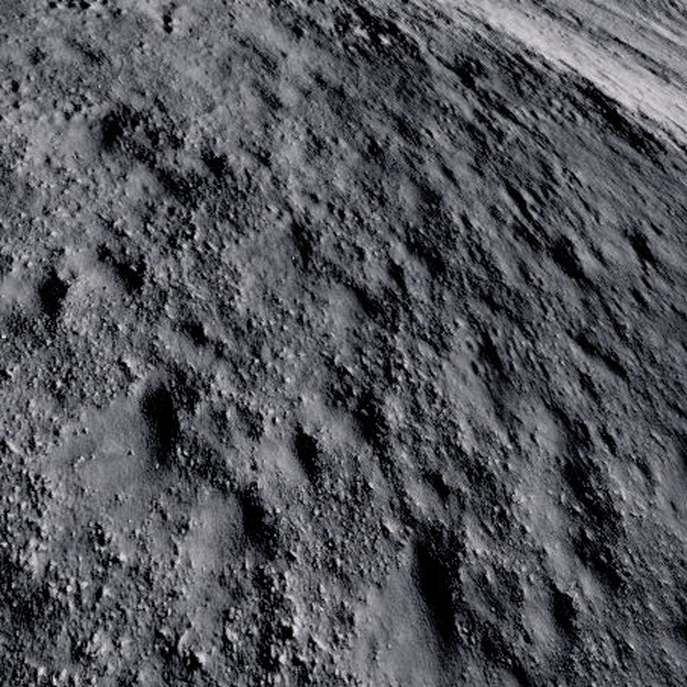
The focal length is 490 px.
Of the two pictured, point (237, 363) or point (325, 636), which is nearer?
point (325, 636)

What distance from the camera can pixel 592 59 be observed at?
25886mm

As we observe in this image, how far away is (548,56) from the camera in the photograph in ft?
72.8

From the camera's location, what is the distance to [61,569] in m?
5.00

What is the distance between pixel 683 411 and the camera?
994 cm

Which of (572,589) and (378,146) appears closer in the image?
(572,589)

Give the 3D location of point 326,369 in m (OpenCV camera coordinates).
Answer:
(-0.28, 0.39, 7.54)

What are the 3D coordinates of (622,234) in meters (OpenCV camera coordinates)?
(7.27, -2.89, 13.07)

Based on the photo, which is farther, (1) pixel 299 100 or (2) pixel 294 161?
(1) pixel 299 100

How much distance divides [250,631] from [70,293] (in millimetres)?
4927

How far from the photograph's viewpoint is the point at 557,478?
805 cm

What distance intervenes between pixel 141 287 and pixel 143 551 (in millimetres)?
3664

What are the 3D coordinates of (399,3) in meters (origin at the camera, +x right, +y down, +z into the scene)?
(2.26, -14.04, 19.64)

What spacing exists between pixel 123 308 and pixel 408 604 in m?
5.47

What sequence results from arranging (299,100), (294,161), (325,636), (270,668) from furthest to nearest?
(299,100) > (294,161) > (325,636) > (270,668)

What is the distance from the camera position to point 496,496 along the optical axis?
294 inches

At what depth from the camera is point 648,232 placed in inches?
533

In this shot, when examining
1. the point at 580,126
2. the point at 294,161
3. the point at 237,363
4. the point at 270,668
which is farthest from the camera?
the point at 580,126

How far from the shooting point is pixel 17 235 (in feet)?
22.1

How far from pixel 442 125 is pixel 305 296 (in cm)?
810

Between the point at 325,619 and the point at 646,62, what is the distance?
131 ft

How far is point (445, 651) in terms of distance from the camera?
6.09 m

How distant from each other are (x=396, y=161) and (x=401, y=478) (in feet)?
25.1
